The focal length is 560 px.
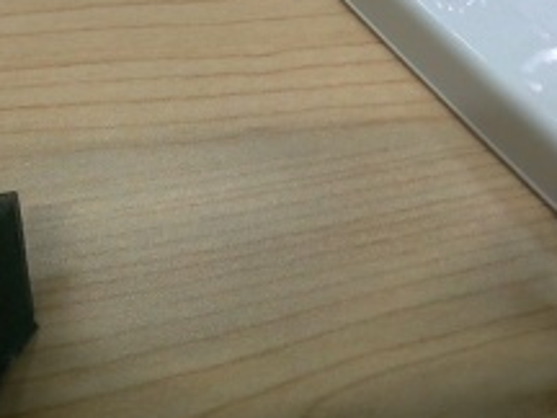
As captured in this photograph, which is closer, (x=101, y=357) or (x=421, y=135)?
(x=101, y=357)

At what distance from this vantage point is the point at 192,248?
104mm

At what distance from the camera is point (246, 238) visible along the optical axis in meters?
0.106

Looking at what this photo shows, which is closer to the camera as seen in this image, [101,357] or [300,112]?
[101,357]

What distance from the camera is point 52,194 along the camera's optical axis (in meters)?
0.107

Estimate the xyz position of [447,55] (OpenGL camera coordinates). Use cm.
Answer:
(3.4, 3.1, -11.4)

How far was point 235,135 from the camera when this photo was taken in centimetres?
11.4

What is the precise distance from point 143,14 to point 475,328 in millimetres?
96

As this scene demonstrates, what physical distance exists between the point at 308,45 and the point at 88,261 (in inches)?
2.59

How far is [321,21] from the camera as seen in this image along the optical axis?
0.416 feet

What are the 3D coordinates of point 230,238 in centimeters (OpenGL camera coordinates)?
(-0.9, -0.6, -10.5)

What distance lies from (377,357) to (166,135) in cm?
5.9

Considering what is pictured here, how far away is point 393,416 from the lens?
0.094 meters

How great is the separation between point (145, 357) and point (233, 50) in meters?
0.067

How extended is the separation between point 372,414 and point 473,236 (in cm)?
3.8

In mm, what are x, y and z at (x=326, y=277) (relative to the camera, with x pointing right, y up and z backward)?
(9, -12, -103)

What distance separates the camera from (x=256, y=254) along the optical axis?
10.4 centimetres

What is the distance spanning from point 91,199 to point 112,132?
0.015 meters

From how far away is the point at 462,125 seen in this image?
0.387 ft

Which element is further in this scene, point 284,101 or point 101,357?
point 284,101

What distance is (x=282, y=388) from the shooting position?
9.5 centimetres
